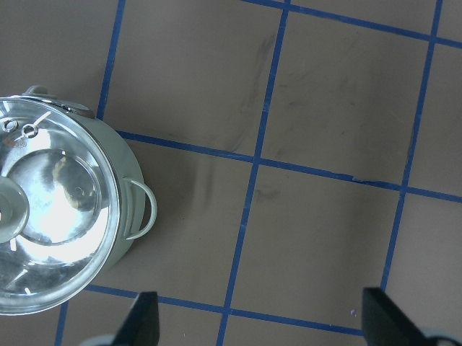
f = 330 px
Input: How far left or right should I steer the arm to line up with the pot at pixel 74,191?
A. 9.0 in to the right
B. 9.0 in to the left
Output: B
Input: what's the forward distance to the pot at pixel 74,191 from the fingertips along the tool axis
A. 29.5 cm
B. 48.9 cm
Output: A
